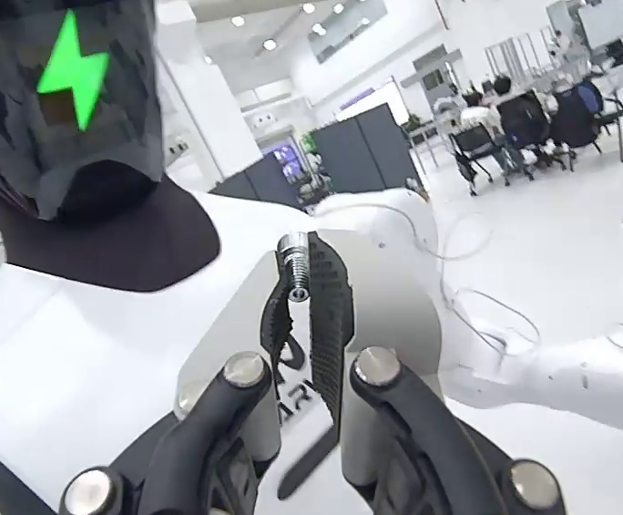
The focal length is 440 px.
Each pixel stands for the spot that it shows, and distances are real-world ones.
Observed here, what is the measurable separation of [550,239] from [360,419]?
336.8cm

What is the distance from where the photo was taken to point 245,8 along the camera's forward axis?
619.8 cm

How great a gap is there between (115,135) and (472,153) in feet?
13.95

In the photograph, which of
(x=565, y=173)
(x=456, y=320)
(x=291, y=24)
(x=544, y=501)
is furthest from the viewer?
(x=291, y=24)

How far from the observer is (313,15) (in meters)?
7.03

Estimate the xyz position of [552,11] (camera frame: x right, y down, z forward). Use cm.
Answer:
(340.7, -355.6, 598.4)

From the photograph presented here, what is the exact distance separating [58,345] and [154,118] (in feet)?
0.55

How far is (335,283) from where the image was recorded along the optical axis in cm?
11.1

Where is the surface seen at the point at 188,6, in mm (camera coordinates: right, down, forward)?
(-1576, -3091, 5417)

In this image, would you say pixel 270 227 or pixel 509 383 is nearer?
pixel 270 227

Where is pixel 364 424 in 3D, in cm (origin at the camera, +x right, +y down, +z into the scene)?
(0.9, 3.3, 8.5)

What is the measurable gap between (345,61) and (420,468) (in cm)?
786.2

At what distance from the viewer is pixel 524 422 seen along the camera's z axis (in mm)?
1639

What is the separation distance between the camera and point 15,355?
0.916ft

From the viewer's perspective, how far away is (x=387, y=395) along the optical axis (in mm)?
81

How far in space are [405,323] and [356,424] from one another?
0.03 metres

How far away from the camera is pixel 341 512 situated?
29.5 centimetres

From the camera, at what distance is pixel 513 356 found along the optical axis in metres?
0.54

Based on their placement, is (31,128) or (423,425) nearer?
(423,425)

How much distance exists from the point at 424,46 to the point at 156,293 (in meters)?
8.29

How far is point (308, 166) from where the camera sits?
5.44 m

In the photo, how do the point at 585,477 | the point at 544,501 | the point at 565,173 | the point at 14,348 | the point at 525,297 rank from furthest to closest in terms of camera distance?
1. the point at 565,173
2. the point at 525,297
3. the point at 585,477
4. the point at 14,348
5. the point at 544,501

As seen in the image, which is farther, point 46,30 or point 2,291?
point 2,291
